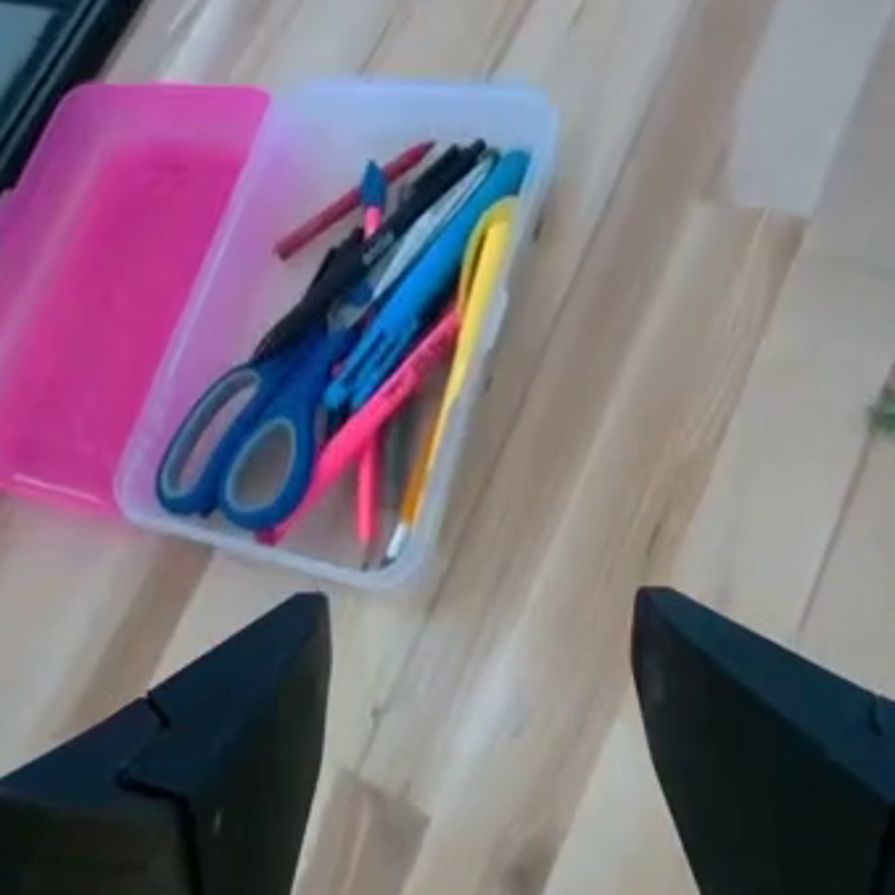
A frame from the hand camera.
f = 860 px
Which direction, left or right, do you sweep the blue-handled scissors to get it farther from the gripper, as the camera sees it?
Left

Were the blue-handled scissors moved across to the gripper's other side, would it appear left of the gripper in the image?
No

